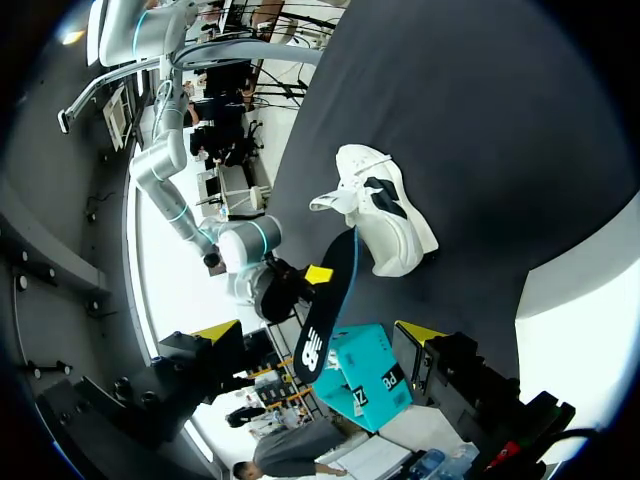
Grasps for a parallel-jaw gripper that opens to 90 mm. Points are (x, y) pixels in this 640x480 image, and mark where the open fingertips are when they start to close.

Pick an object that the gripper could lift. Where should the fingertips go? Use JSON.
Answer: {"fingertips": [[324, 183], [345, 225]]}

